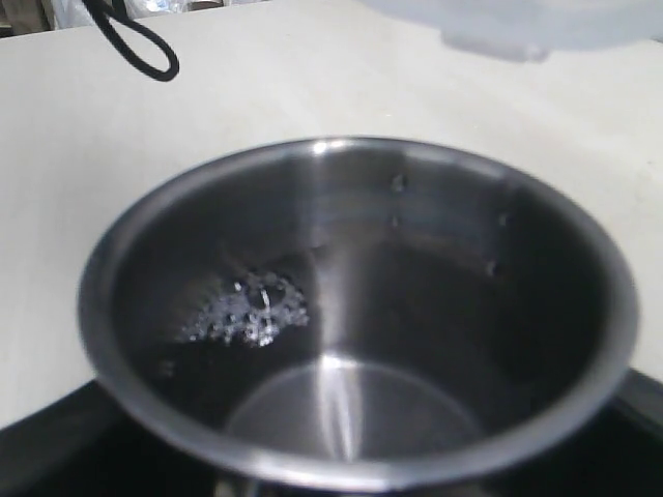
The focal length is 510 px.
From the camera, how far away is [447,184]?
105 mm

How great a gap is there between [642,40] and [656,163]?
7.65 inches

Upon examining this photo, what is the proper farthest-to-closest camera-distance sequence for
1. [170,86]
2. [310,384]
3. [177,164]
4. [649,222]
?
[170,86] > [177,164] > [649,222] > [310,384]

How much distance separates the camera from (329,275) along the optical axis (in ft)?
0.39

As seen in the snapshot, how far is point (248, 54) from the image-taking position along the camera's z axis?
399mm

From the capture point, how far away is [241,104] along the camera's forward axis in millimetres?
322

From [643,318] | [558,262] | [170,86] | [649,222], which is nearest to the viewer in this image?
[558,262]

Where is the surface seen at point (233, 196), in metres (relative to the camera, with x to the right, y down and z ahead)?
(-0.020, -0.006, 0.104)

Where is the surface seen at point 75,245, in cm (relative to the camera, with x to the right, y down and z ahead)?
(-10.5, 0.7, 21.1)

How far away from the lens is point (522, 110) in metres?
0.30

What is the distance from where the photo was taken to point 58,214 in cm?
22.9

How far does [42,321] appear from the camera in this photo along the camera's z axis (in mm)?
177

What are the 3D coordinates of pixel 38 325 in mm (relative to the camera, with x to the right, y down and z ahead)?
(-100, 33, 176)

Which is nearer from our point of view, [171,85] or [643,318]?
[643,318]

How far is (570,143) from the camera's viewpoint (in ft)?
0.87

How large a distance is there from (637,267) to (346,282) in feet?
0.42

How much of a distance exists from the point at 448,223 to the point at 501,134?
186 mm

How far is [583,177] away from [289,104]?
6.79 inches

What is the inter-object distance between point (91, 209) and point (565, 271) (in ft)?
0.68

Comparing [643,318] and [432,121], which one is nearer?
[643,318]

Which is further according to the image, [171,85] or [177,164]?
[171,85]

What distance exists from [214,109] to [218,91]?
2.9 centimetres

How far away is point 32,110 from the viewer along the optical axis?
1.065 ft
